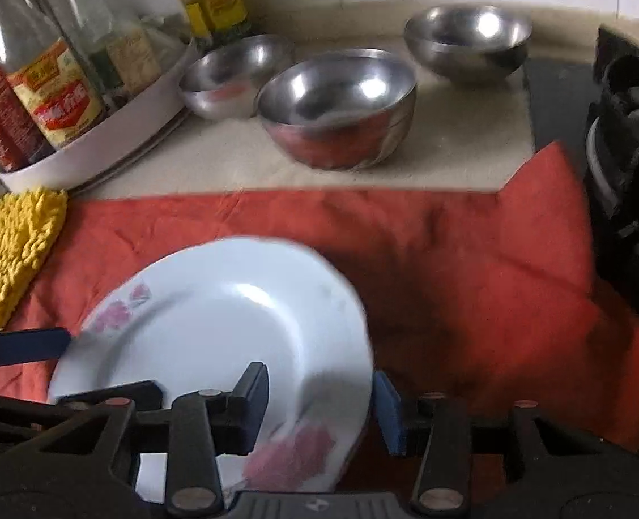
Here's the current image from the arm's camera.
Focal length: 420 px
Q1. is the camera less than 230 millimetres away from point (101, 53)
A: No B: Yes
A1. A

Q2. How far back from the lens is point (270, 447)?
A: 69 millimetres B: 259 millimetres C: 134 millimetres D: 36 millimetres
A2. C

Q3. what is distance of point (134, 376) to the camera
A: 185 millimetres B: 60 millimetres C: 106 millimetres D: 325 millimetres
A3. A

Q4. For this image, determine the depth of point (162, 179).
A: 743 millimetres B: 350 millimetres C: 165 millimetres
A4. B

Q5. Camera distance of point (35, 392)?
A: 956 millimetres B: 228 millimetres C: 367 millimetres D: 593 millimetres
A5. B

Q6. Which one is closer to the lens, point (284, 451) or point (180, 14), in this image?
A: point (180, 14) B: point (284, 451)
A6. B

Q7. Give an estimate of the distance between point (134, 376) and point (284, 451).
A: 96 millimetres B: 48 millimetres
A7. A

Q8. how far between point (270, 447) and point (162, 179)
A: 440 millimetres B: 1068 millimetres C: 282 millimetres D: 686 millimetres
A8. C

